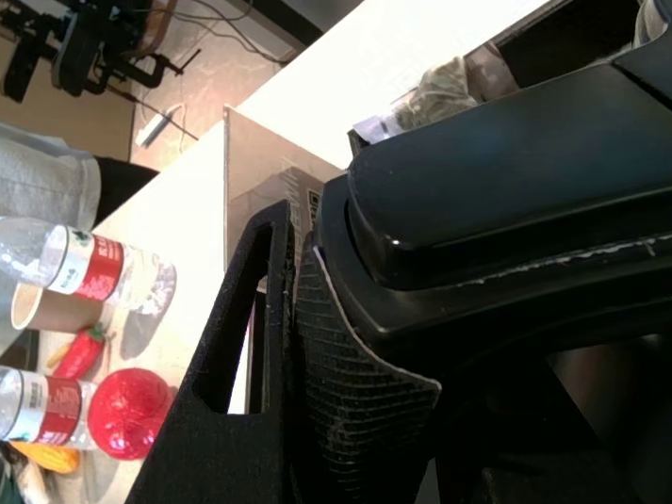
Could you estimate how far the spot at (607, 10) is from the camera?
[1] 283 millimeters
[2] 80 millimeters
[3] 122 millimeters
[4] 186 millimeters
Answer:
1
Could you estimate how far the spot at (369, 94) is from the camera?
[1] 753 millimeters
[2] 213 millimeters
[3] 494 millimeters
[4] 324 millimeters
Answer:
3
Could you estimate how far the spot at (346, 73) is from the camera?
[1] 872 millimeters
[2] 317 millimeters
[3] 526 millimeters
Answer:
3
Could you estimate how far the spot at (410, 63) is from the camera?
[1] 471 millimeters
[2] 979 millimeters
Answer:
1
